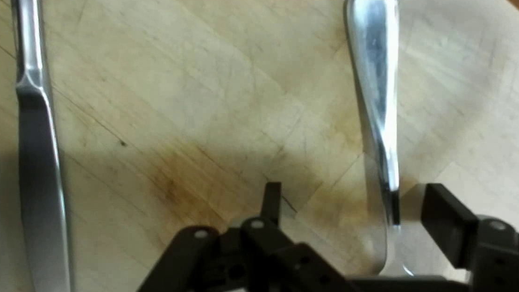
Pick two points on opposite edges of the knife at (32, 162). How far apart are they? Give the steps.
Physical size ≈ 2.1 cm
Edges: (18, 164), (59, 160)
Apparent size = √((59 − 18)² + (164 − 160)²) = 41 px
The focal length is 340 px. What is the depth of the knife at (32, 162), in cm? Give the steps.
Depth = focal length × physical size ÷ apparent size = 340 × 2.1 ÷ 41 = 17.4 cm
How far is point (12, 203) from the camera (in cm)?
17.5
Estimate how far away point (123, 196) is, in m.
0.17
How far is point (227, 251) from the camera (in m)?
0.11
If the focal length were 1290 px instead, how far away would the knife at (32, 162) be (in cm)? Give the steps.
Depth = focal length × physical size ÷ apparent size = 1290 × 2.1 ÷ 41 = 66.1 cm
